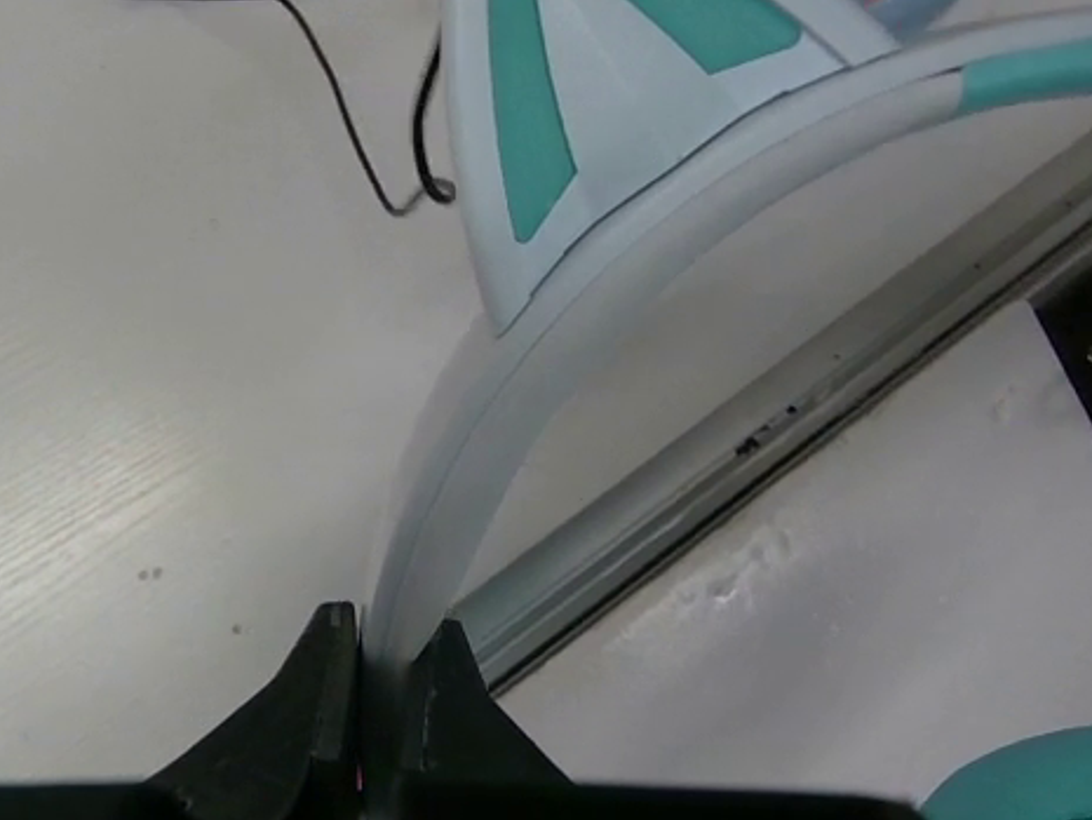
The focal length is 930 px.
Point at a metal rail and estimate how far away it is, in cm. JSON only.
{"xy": [855, 334], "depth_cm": 44.0}
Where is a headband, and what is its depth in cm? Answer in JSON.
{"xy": [456, 426], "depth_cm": 11.1}
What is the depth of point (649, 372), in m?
0.41
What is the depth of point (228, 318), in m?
0.37
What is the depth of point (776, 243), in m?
0.43
